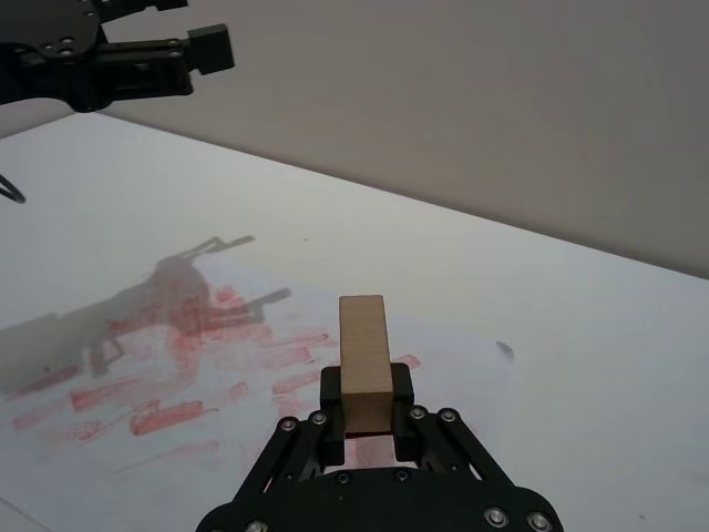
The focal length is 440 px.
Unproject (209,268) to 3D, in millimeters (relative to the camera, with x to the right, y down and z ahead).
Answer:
(-126, 2, 382)

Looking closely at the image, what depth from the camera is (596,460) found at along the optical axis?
9.64 inches

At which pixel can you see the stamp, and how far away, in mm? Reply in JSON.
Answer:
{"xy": [366, 356], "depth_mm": 163}

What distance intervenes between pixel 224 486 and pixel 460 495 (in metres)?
0.181

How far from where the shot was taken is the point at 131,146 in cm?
55.6

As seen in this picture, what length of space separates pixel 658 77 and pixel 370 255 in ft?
0.795

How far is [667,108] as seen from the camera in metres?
0.297

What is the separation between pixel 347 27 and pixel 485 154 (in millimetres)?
169

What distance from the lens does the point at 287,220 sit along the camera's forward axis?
429 mm

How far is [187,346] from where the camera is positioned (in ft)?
1.044

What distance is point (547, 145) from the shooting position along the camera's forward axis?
0.355m

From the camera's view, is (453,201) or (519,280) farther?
(453,201)

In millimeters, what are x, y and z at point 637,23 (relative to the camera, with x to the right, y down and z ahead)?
(184, -158, 281)

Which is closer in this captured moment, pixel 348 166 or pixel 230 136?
pixel 348 166

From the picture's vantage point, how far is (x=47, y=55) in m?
0.186

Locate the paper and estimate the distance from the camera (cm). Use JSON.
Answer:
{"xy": [166, 387], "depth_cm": 29.2}

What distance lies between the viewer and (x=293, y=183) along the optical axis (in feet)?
1.562

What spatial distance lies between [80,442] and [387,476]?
238 mm

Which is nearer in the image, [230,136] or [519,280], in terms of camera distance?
[519,280]
